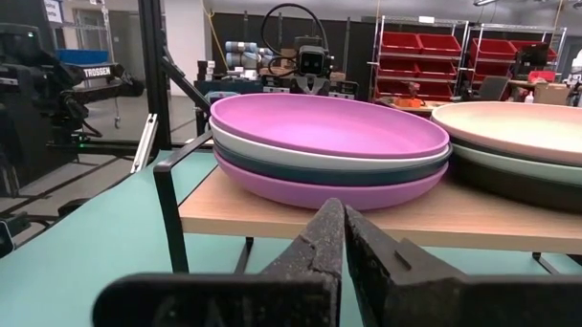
<question>how much further does the gripper need to advance to be level with the dark plate at column 549, row 194
Measure in cm. Reply in plain English.</question>
<answer>The forward offset of the dark plate at column 549, row 194 from the gripper's fingertips along the tool axis is 9.1 cm.</answer>
<question>Please check if the fingers are aligned to the purple plate at column 313, row 124 within 1.1 cm.</question>
<answer>no</answer>
<question>sideways move needed to align with the pink plate at column 556, row 134 in cm? Reply in plain English.</question>
<answer>With respect to the gripper tips, the lateral displacement of the pink plate at column 556, row 134 is 24.0 cm to the right.</answer>
<question>How far must the arm move sideways so the gripper is aligned with the dark plate at column 549, row 194 in cm? Reply in plain English.</question>
<answer>Measured sideways from the fingers, the position of the dark plate at column 549, row 194 is 15.5 cm to the right.</answer>
